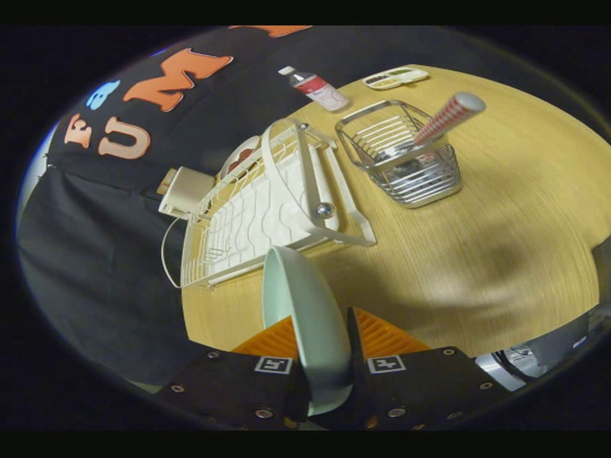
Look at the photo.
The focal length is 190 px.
| the red basket at (161, 275) distance from viewpoint | No red basket in view. |
| the pink shirt at (573, 44) distance from viewpoint | Not found. |
| the pale bedsheet at (523, 259) depth estimate | Not in view. |
| pixel of the basket | (405, 155) |
